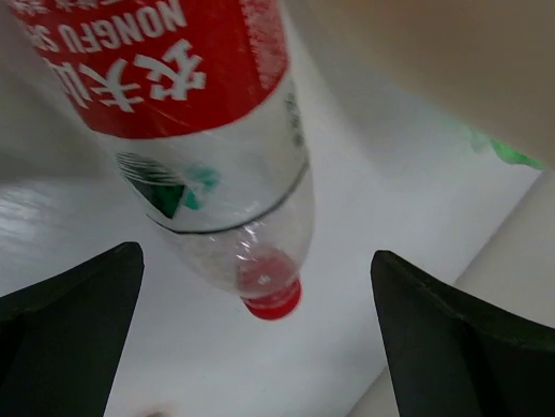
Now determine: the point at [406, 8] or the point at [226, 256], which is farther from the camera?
Farther: the point at [226, 256]
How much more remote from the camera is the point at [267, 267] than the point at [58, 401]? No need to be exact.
Roughly 0.06 m farther from the camera.
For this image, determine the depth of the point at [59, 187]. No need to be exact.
The point at [59, 187] sits about 0.15 m away.
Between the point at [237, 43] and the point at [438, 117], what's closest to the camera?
The point at [237, 43] is closer to the camera.
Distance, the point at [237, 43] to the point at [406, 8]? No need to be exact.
About 0.05 m, straight-line.
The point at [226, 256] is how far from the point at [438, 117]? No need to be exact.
They're about 0.23 m apart.
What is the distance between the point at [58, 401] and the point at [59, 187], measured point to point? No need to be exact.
That's roughly 0.08 m.
